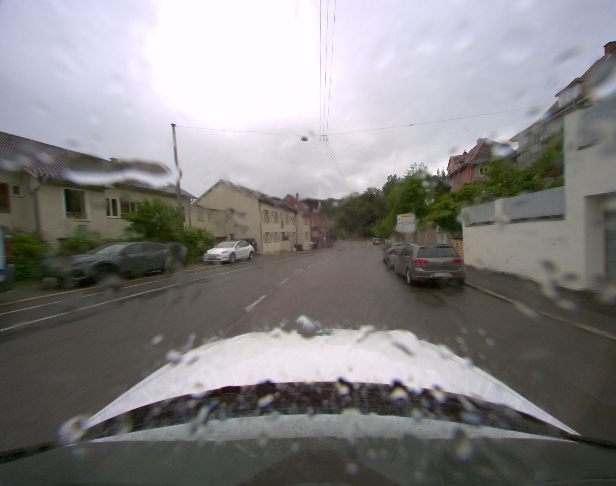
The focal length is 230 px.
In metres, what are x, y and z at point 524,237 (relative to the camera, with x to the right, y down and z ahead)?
(7.25, -0.15, 7.89)

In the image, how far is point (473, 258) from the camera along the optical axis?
11324 millimetres

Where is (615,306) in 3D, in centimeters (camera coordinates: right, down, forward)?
(601, 127, 457)

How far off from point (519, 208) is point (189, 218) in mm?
24499

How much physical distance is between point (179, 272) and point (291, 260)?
8.58 m

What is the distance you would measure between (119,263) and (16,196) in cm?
945

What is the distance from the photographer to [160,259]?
10.0 m

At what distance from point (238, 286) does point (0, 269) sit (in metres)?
5.40

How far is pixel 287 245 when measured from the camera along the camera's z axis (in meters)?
33.6

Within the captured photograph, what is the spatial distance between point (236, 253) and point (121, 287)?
27.9ft

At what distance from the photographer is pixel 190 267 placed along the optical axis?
44.1ft

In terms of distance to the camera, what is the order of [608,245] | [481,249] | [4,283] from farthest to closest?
[481,249] > [608,245] > [4,283]

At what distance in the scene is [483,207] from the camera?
1039cm

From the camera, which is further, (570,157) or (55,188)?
(55,188)

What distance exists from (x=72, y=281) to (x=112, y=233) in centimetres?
1116

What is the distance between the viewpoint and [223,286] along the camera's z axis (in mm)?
7716

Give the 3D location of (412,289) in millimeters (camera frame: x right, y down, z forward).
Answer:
(3192, 1493, 7330)

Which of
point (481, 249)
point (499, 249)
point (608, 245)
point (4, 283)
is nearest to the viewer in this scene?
point (4, 283)

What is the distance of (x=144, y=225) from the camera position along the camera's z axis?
13.9 meters

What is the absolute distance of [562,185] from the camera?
6.47 meters

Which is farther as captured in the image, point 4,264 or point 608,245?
point 608,245

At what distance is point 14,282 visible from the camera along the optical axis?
557 centimetres
